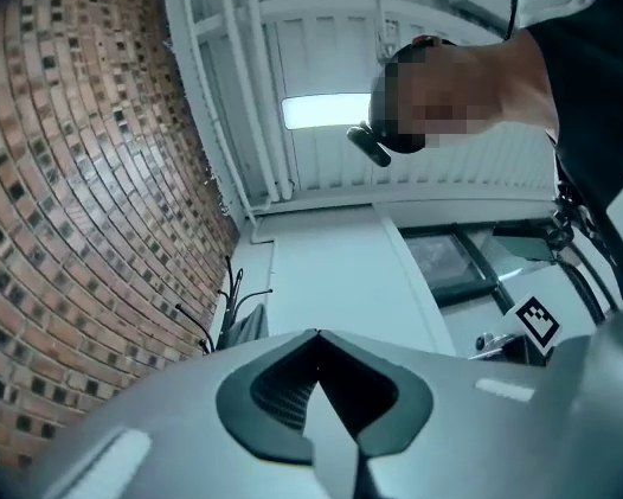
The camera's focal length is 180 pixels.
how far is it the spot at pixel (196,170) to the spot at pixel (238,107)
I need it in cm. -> 74 centimetres
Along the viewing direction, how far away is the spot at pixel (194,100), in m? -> 0.84 metres
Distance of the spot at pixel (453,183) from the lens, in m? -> 1.76 metres
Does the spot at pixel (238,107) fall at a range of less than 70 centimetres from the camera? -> no
